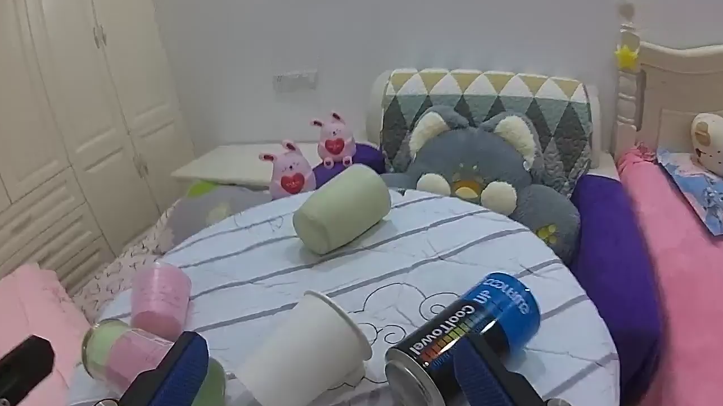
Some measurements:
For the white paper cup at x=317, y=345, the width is 5.7 cm.
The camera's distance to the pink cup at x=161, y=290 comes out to 32.4 cm.
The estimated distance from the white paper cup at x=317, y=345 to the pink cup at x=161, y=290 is 18.8 cm.
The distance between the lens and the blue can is 21.6 cm.
